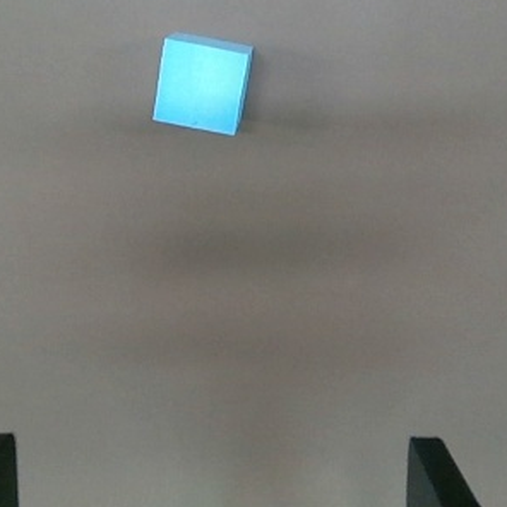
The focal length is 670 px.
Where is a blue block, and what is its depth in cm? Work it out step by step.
Pixel: (204, 71)
Edge pixels: (194, 127), (210, 37)
Size in pixels = sqrt((210 - 194)^2 + (127 - 37)^2) = 91 px
True size ≈ 6.5 cm
Distance = focal length * true size / size in pixels = 670 * 6.5 / 91 = 47.9 cm
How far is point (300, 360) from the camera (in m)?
0.61
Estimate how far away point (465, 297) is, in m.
0.58
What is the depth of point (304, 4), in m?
0.51
